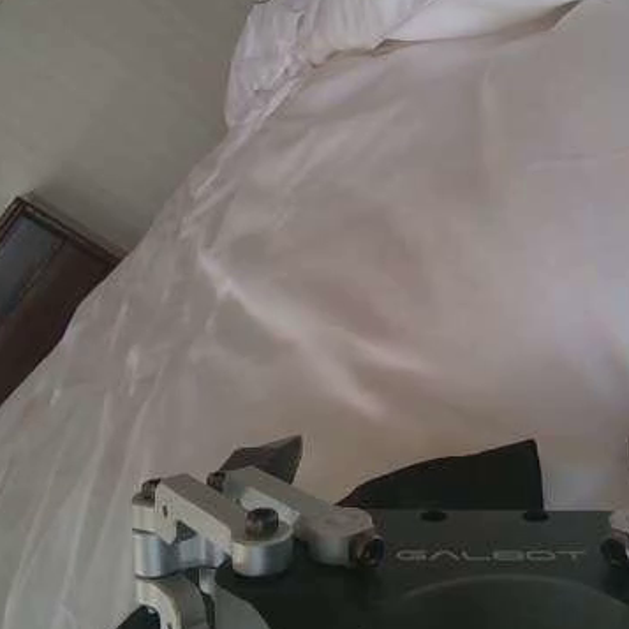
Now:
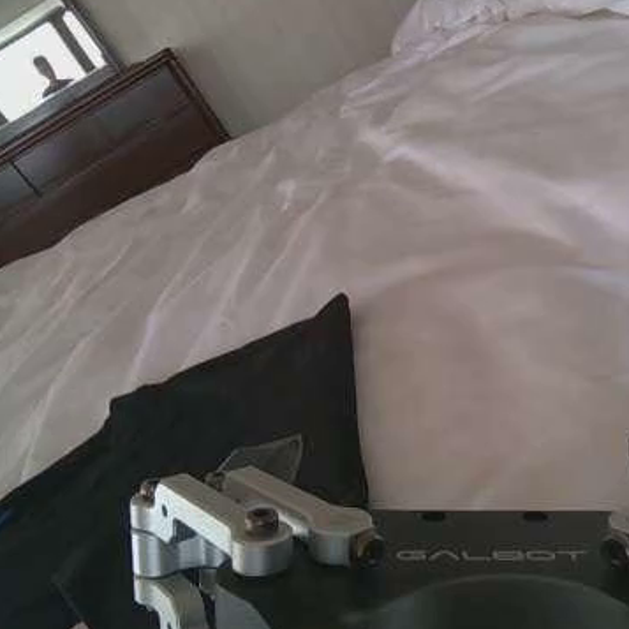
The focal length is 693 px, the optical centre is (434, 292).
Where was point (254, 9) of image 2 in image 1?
[94, 122]
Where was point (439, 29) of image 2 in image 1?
[259, 91]
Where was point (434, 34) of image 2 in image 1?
[256, 99]
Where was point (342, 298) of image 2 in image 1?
hidden
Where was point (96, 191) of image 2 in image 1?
[5, 367]
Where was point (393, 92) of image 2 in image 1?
[224, 191]
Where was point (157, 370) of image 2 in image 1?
out of view
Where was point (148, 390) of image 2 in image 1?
out of view
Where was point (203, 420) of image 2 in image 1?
out of view
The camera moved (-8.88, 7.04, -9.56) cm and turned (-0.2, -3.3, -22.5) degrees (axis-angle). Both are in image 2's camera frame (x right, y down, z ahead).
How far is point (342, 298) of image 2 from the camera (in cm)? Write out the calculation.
Match in image 1: hidden, so can't triangulate
Depth ~ 42.4 cm
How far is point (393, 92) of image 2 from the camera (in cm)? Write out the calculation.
Match in image 1: (224, 191)
Lens distortion: small
With the camera's turn undone = (224, 191) rotated by (0.2, 3.3, 22.5) degrees = (320, 126)
Disparity in x = 320 - 393 = -73 px
Pixels from centre = 320 - 434 = -114 px
Depth = (focal length * move right - pixels from centre * move ahead) / disparity = (693 * (-8.88) - (-114) * (-9.56)) / (-73) = (-6153.84 - 1089.84) / (-73) = -7243.68 / (-73) = 99.2 cm
